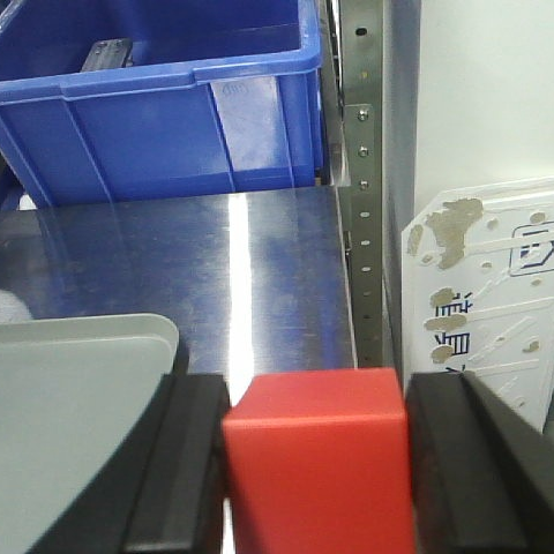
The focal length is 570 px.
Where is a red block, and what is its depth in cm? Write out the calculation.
Position in the image: (317, 473)
Endpoints: (228, 468), (411, 459)
Size in the image = sqrt((411 - 228)**2 + (468 - 459)**2) = 183 px
Physical size ~ 3.2 cm
Depth = focal length * physical size / size in the image = 570 * 3.2 / 183 = 10.0 cm
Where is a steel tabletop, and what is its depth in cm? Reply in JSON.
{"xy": [261, 253], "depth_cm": 50.6}
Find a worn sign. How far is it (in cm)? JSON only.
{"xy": [502, 299], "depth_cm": 95.7}
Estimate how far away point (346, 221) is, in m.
0.66
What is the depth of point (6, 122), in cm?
53.7
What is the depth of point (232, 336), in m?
0.43
